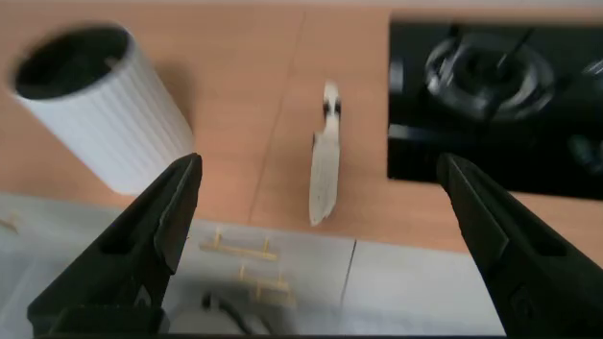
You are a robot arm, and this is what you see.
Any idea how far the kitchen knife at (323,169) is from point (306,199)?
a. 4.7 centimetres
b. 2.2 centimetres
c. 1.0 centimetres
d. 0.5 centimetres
a
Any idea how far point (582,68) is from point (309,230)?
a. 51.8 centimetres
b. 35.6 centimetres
a
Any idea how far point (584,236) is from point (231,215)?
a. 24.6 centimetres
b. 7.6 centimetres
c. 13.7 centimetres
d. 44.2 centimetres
d
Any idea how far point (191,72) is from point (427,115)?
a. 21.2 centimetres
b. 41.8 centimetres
b
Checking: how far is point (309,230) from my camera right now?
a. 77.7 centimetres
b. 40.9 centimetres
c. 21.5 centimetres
b
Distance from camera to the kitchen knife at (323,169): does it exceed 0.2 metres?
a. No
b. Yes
b
